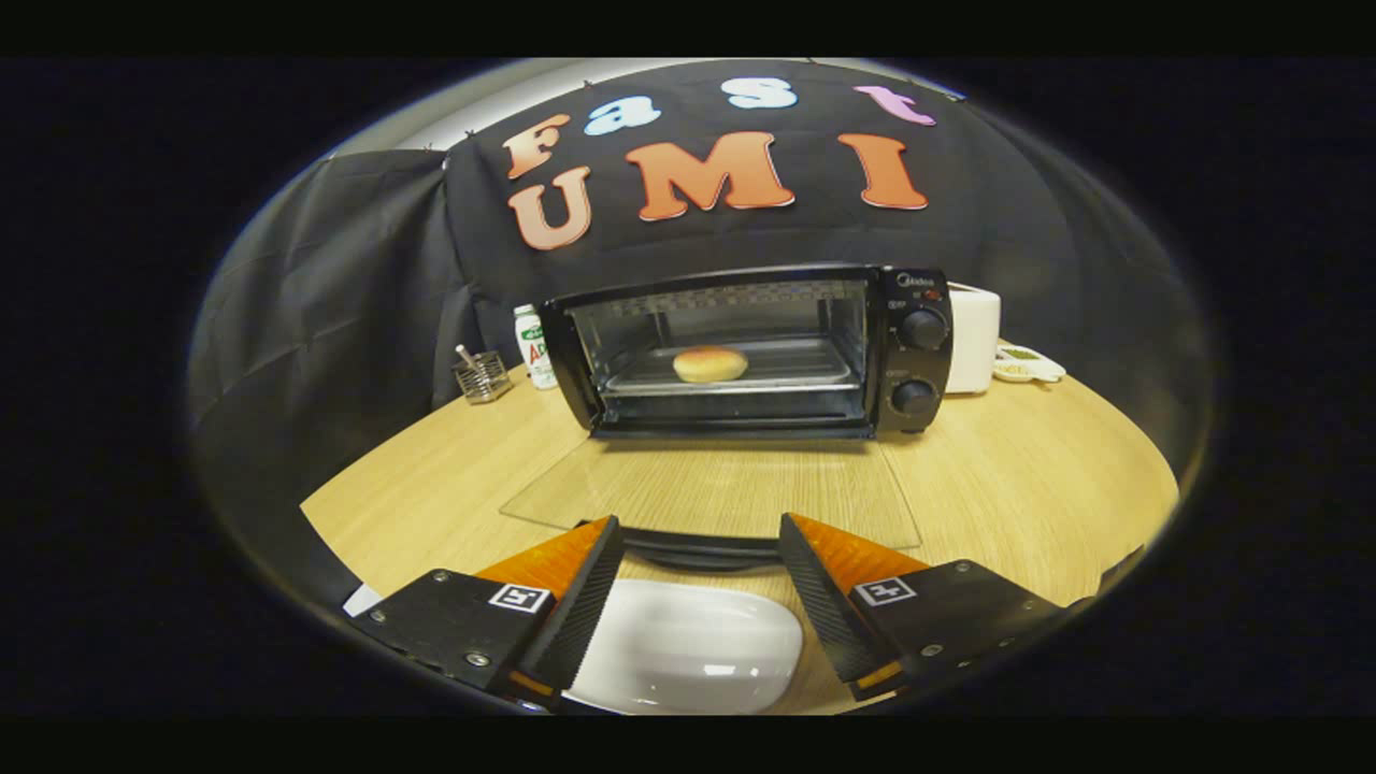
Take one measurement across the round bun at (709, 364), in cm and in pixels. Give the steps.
Actual size ≈ 7.1 cm
Edges: (673, 364), (747, 364)
Apparent size = 747 − 673 = 74 px
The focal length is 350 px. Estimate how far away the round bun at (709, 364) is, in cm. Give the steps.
Distance from the camera = focal length × actual size ÷ apparent size = 350 × 7.1 ÷ 74 = 33.6 cm
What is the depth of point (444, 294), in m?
0.866
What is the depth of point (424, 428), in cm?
53.1
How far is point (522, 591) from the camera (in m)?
0.075
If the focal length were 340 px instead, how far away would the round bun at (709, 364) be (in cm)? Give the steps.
Distance from the camera = focal length × actual size ÷ apparent size = 340 × 7.1 ÷ 74 = 32.6 cm
